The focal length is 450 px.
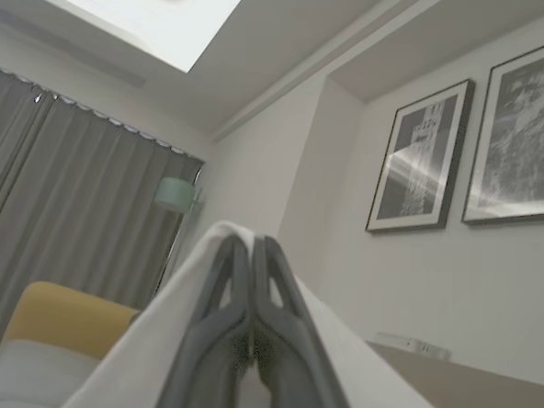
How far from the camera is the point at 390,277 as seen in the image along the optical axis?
176.2 cm

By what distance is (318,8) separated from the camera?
230.2cm

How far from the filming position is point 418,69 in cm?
211.8

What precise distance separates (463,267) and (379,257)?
428 mm

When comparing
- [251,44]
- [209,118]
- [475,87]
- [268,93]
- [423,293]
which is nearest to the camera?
[423,293]

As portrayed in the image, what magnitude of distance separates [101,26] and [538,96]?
2640mm

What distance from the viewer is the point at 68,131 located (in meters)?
3.597

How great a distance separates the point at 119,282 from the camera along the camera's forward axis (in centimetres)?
364.3

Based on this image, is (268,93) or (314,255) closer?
(314,255)

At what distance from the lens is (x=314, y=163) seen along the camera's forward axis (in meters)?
2.293

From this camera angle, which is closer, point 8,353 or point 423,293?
point 423,293

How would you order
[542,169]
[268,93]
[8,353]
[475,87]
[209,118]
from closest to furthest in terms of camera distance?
[542,169] < [475,87] < [8,353] < [268,93] < [209,118]

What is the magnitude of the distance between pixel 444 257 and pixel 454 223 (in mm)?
125

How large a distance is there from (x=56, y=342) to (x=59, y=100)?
201.5 cm

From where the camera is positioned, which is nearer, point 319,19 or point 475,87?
point 475,87

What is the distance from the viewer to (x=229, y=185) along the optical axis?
314.8cm

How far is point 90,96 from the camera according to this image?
11.985ft

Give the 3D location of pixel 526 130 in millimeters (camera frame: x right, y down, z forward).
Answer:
(805, -235, 1465)

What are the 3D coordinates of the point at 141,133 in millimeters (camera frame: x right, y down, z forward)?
(-1128, -606, 3826)

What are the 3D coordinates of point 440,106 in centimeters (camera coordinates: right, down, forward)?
(67.9, -39.6, 185.9)

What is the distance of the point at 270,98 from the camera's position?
9.948ft

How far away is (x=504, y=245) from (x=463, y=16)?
36.88 inches

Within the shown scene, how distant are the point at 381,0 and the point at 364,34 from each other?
0.163 metres
